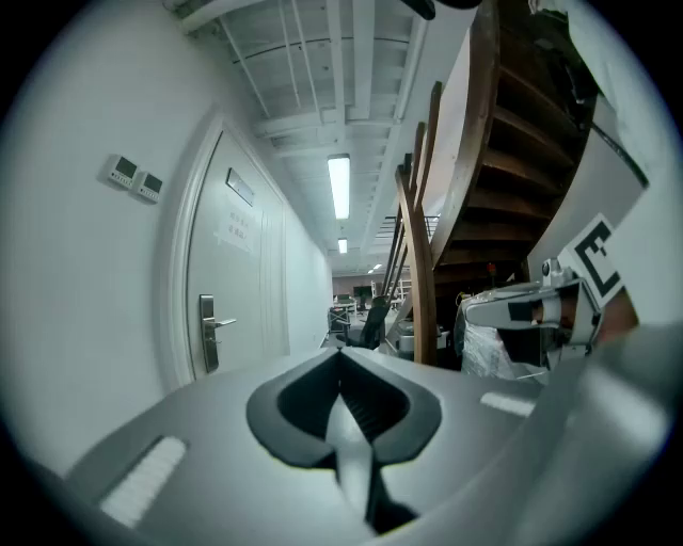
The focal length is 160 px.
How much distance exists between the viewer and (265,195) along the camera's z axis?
3.573 ft

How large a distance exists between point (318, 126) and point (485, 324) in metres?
1.63

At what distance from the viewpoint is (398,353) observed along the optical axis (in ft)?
5.13

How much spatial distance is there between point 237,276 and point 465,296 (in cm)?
174.6

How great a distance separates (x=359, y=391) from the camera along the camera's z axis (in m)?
0.08

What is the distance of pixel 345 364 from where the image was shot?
9.5 cm

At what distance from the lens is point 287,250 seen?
152.7 centimetres

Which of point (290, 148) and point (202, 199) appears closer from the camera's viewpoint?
point (202, 199)

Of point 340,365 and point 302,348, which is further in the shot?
point 302,348

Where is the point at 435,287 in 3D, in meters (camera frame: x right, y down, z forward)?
(0.886, 0.121, 1.371)

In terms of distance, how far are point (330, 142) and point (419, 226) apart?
3.295ft

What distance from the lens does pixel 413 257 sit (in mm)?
1241

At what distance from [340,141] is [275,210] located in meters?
0.78

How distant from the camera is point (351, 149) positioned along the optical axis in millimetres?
1377

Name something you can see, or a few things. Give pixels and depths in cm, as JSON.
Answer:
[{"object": "lock plate", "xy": [210, 333], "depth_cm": 53.8}]

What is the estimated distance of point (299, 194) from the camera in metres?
2.01

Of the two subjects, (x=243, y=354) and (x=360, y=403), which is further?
(x=243, y=354)

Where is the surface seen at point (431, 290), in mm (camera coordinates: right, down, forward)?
(719, 128, 1173)
